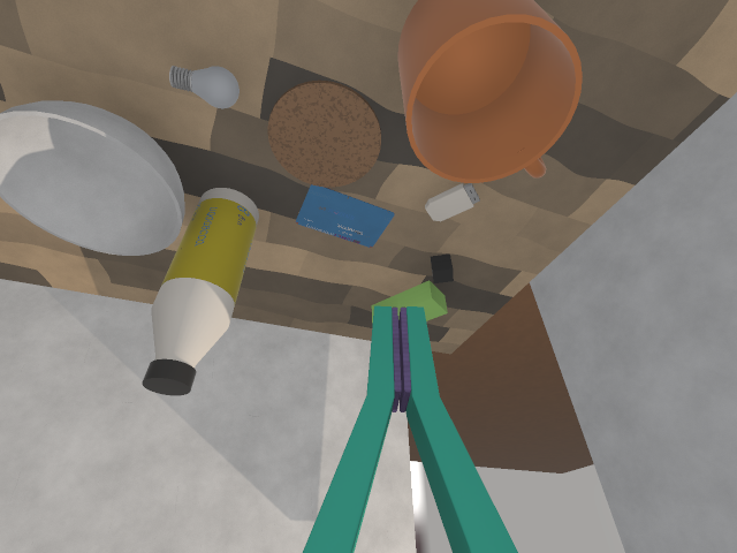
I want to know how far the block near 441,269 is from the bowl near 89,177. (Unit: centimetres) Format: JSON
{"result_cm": 33.9}
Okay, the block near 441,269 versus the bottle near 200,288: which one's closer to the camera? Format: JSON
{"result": "bottle"}
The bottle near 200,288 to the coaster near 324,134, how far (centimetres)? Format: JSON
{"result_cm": 15.1}
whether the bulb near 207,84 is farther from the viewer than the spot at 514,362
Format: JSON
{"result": false}
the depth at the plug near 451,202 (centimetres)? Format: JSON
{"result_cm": 33.9}
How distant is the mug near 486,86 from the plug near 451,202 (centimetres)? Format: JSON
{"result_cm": 10.1}
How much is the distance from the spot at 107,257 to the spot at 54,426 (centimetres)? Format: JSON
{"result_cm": 32.0}
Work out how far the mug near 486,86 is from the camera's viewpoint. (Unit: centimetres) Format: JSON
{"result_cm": 26.4}
